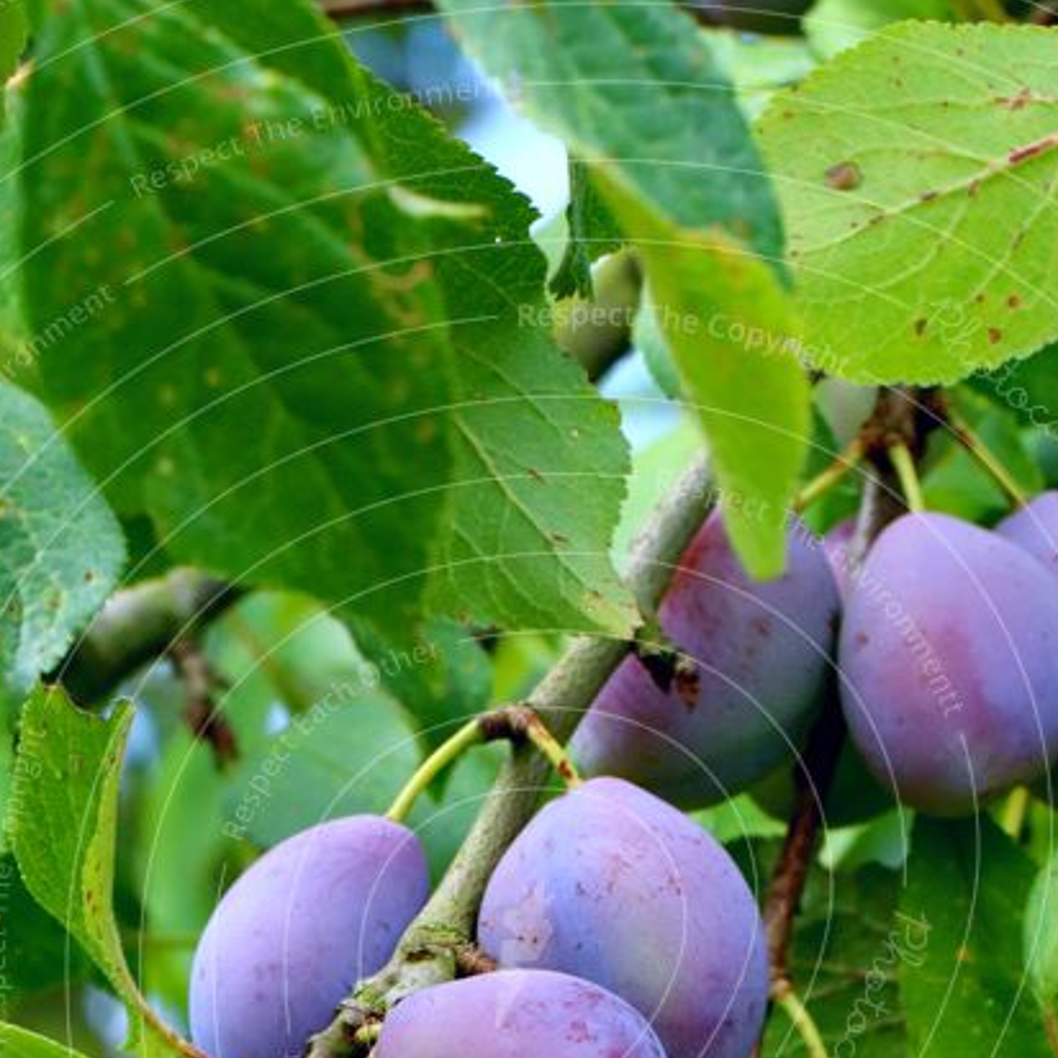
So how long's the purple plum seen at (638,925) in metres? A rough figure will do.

0.04 m

